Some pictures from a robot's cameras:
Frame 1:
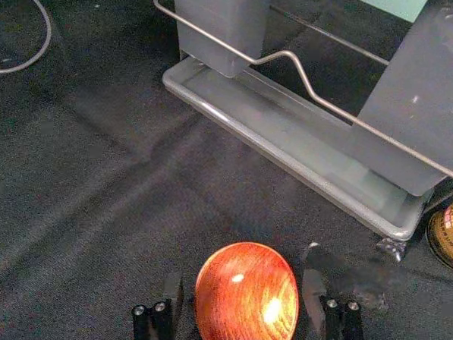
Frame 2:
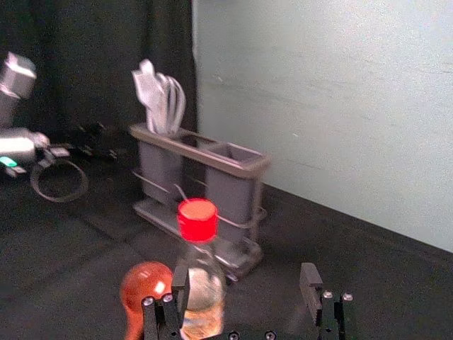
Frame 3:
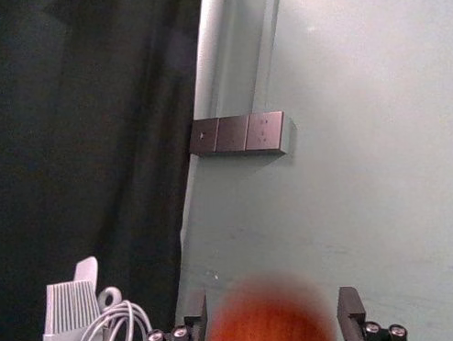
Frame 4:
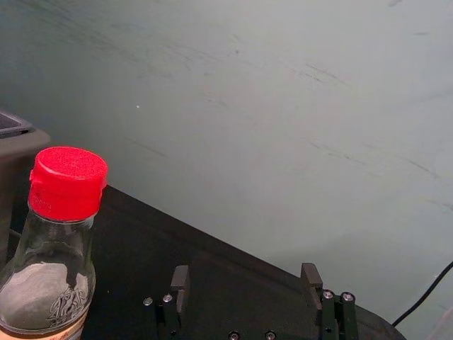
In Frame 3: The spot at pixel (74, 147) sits 0.737 m from the camera.
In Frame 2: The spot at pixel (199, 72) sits 1.053 m from the camera.
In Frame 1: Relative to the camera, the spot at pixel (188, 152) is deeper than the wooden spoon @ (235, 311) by 0.080 m.
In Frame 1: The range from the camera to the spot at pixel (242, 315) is 0.174 m.
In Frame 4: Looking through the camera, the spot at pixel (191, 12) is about 0.587 m away.
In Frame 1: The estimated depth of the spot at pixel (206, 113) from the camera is 0.270 m.
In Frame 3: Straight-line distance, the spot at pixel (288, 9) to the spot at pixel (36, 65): 0.551 m.
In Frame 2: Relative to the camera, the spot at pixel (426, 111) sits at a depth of 0.658 m.
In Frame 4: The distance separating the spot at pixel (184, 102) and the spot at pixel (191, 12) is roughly 0.192 m.
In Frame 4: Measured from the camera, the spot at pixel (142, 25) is 0.612 m away.
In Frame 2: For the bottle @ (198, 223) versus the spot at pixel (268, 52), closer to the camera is the bottle @ (198, 223).
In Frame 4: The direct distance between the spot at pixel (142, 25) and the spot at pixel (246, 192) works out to 0.459 m.
